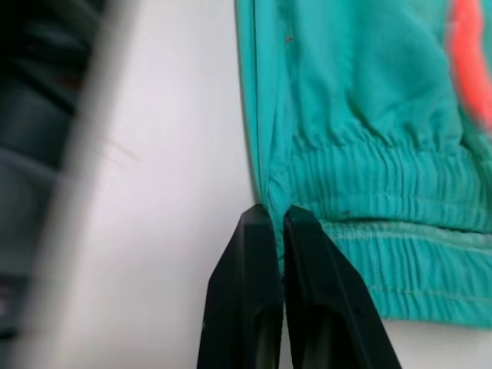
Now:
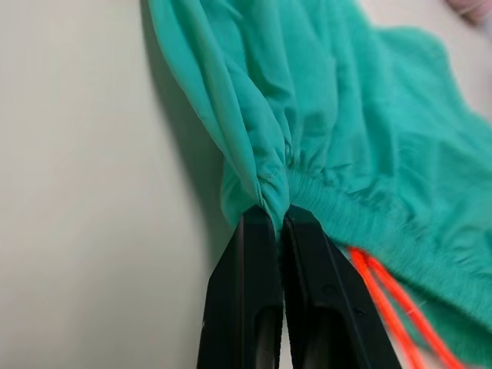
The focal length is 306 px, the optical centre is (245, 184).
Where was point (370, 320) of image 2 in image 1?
on the gripper
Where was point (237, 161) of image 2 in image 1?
moved
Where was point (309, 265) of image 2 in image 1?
on the gripper
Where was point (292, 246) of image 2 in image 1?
on the gripper
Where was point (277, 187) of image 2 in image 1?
moved
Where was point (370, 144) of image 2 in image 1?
out of view
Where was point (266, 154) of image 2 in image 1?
moved
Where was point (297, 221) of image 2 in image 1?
on the gripper
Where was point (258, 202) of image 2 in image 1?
on the gripper
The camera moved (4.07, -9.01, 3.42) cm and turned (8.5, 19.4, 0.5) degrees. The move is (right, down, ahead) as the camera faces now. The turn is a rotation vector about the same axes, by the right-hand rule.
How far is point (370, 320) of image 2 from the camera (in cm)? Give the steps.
Match in image 1: it moves with the camera, so can't triangulate
Depth ≈ 5.8 cm
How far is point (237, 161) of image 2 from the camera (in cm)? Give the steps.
Match in image 1: it moved, so can't triangulate
Depth ≈ 9.0 cm
